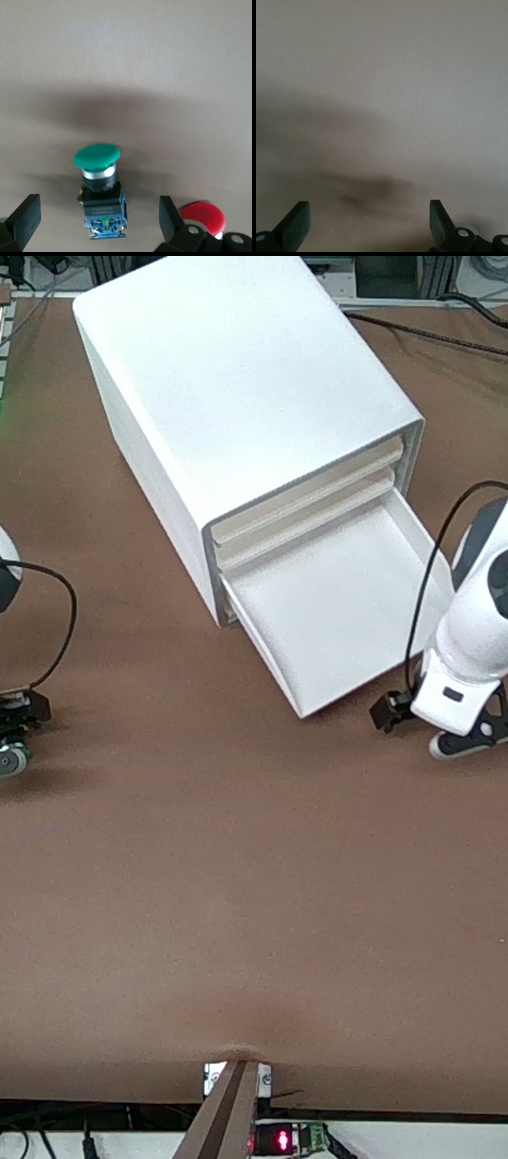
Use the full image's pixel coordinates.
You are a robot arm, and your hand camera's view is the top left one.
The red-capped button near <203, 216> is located 4 inches from the end effector's fingertips.
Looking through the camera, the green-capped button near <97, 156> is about 6 inches away.
